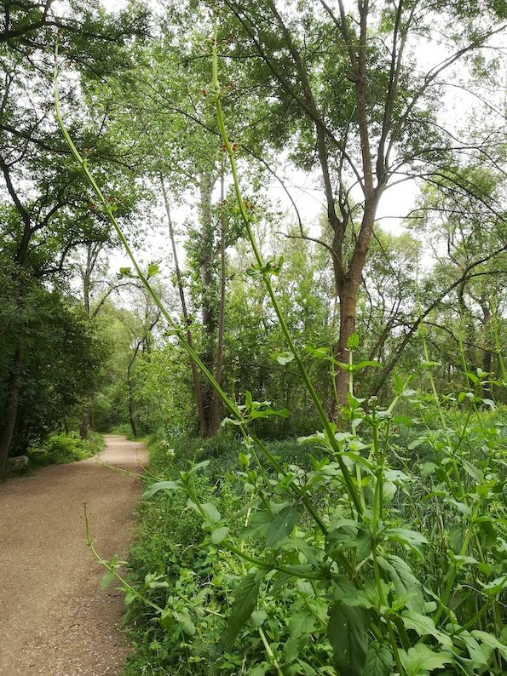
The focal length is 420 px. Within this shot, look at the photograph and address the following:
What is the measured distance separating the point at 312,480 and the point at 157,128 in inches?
404

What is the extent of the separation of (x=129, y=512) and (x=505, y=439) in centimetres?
609

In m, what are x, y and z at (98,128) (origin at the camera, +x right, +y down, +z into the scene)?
(-3.63, -4.92, 9.95)

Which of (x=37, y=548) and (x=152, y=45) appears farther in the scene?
(x=152, y=45)

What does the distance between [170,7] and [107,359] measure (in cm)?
973

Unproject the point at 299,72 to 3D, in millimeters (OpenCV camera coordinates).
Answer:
(704, -4063, 6496)

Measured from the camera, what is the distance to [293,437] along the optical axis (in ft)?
33.7

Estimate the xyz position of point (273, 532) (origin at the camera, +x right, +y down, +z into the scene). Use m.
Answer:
(0.04, 0.45, 0.97)

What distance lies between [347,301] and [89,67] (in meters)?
5.82

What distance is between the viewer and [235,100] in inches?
255

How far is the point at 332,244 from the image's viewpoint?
7309 mm

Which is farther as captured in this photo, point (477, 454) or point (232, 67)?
point (232, 67)

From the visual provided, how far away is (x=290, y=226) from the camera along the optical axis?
16297 mm

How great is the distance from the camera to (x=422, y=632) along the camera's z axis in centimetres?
100

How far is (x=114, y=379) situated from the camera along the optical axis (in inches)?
1216

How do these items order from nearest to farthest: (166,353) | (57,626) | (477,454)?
(57,626) → (477,454) → (166,353)

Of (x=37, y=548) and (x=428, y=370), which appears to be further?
(x=37, y=548)

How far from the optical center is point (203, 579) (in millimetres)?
3471

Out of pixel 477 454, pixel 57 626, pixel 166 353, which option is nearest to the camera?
pixel 57 626

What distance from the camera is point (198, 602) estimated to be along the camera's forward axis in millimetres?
2115

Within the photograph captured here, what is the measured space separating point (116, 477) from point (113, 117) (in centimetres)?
834

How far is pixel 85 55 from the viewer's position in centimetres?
732

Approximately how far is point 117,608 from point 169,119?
8.57m
